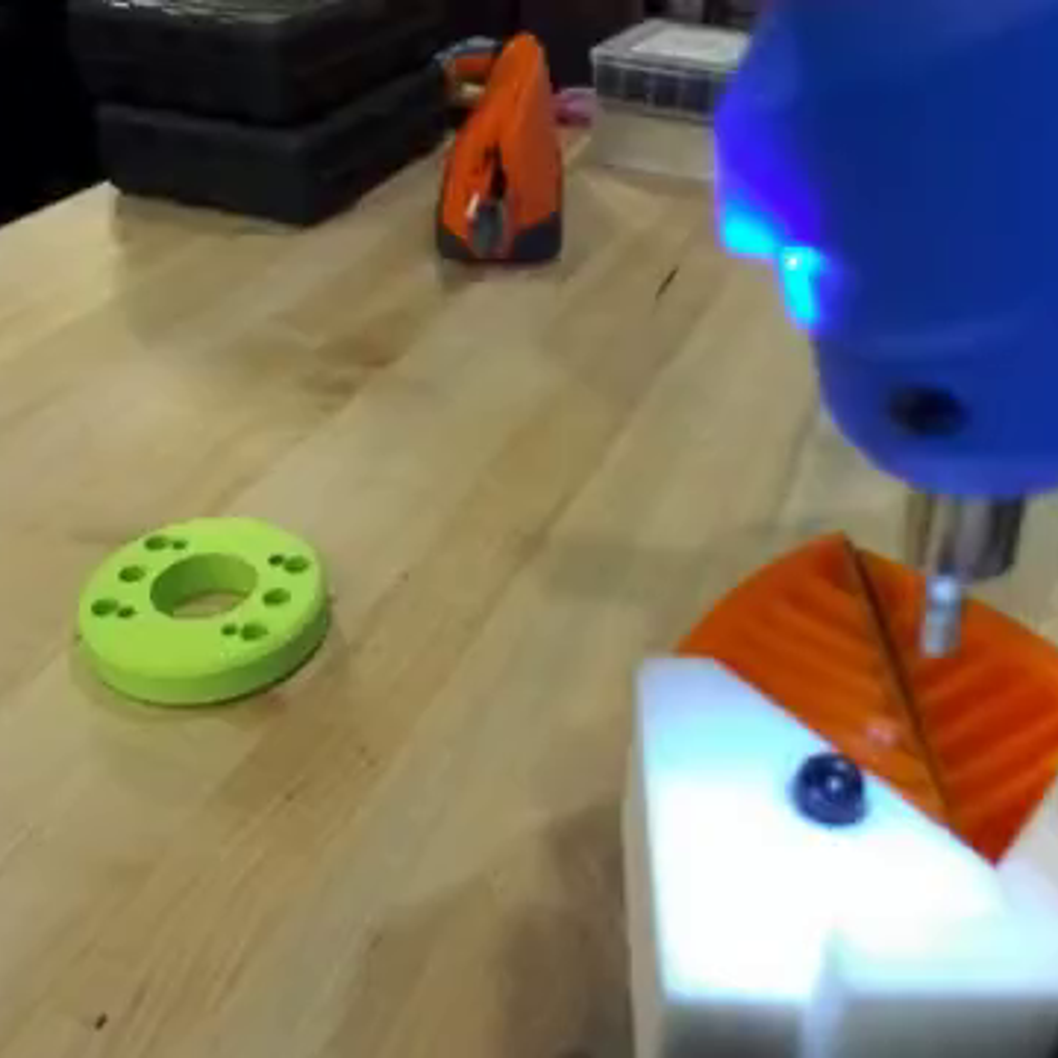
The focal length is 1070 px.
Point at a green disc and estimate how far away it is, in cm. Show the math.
Pixel: (201, 621)
Opposite edges: (84, 641), (323, 581)
Span in the image = sqrt((323 - 84)**2 + (641 - 581)**2) = 246 px
Real span ~ 8.4 cm
Depth = focal length * real span / span in the image = 1070 * 8.4 / 246 = 36.5 cm
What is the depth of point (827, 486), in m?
0.51
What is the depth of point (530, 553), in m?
0.46
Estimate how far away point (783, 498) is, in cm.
50.1
